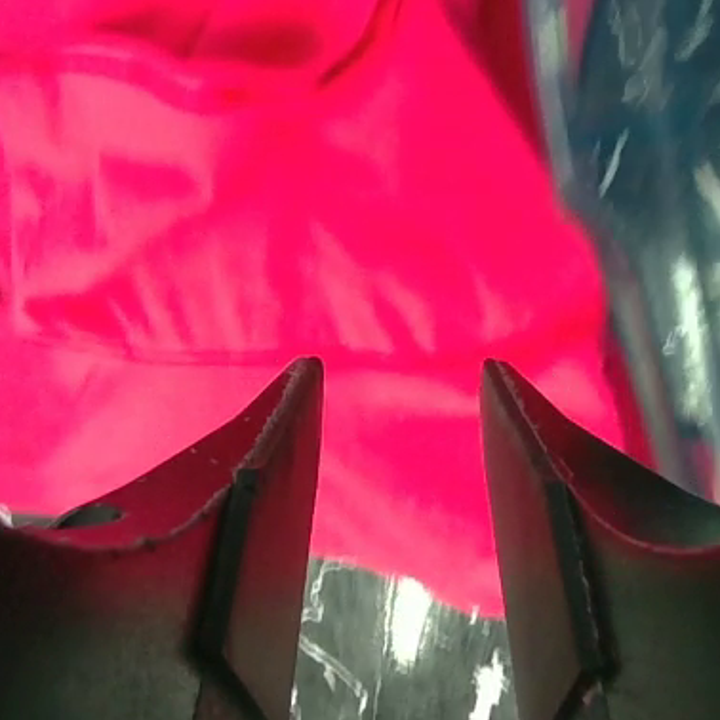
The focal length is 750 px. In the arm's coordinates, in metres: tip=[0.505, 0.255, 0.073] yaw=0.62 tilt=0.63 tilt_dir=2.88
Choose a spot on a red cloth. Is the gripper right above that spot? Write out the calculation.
Red cloth: at (174, 128)
Where the gripper would land: (478, 289)
Gap right in the picture ≈ -0.077 m
Gap up in the picture ≈ 0.038 m
Picture right, in the arm's axes = (cos(yaw), sin(yaw)) = (cos(0.62), sin(0.62)) = (0.814, 0.581)
Picture up, in the arm's axes = (-sin(yaw), cos(yaw)) = (-0.581, 0.814)
Move = gap right × picture right + gap up × picture up = -0.077 × (0.814, 0.581) + 0.038 × (-0.581, 0.814) = (-0.085, -0.014) m
Target = tip + move = (0.505, 0.255) + (-0.085, -0.014) = (0.420, 0.241) m
Distance to move = √((-0.085)² + (-0.014)²) = 0.086 m
Lined up (within 0.02 m)? 0.086 ≥ 0.02, so no
